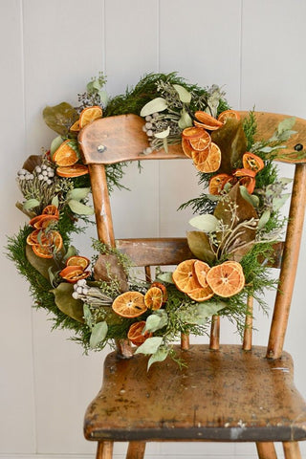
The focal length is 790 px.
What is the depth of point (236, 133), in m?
1.31
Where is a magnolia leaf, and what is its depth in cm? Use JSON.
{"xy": [229, 143], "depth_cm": 132.7}
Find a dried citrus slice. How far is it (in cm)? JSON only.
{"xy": [226, 279], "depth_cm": 126.9}
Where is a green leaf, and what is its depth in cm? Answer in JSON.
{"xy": [68, 301], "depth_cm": 134.2}
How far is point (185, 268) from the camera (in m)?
1.30
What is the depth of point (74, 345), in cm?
160.7
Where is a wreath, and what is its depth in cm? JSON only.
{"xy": [213, 236], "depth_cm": 130.0}
